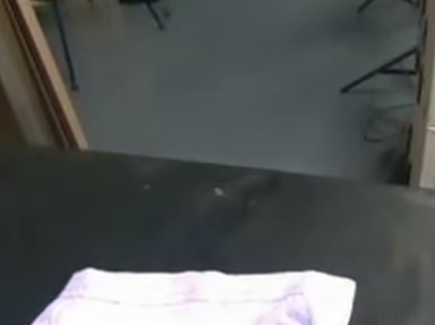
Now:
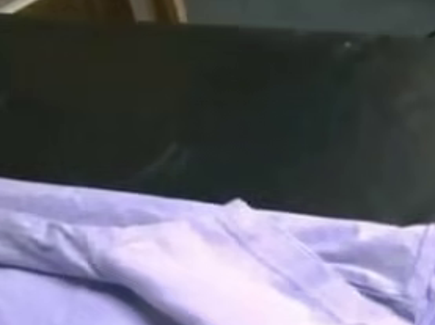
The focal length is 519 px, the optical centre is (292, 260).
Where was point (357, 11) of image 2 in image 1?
[280, 57]
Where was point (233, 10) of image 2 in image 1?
[148, 54]
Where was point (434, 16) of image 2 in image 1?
[359, 62]
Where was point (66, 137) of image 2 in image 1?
out of view
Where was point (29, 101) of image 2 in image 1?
out of view
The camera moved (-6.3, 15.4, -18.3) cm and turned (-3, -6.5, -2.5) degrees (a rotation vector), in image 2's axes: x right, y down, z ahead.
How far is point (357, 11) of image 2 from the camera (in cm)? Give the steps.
Same point in image 1: (280, 57)
Lens distortion: small
Without the rotation = (280, 57) rotated by (3, 6.5, 2.5) degrees = (349, 25)
Disparity in y = 25 − 11 = 14 px
Pixels from centre = 25 − 260 = -235 px
Depth = (focal length × move down − pixels from centre × move ahead) / disparity = (519 × 15.4 − (-235) × (-18.3)) / 14 = (7992.6 − 4300.5) / 14 = 3692.1 / 14 = 263.7 cm
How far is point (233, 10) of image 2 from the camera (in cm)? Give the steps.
Same point in image 1: (148, 54)
Lens distortion: small
Without the rotation = (148, 54) rotated by (3, 6.5, 2.5) degrees = (217, 22)
Disparity in x = 217 − 233 = -16 px
Pixels from centre = 217 − 292 = -75 px
Depth = (focal length × move right − pixels from centre × move ahead) / disparity = (519 × (-6.3) − (-75) × (-18.3)) / (-16) = (-3269.7 − 1372.5) / (-16) = -4642.2 / (-16) = 290.1 cm
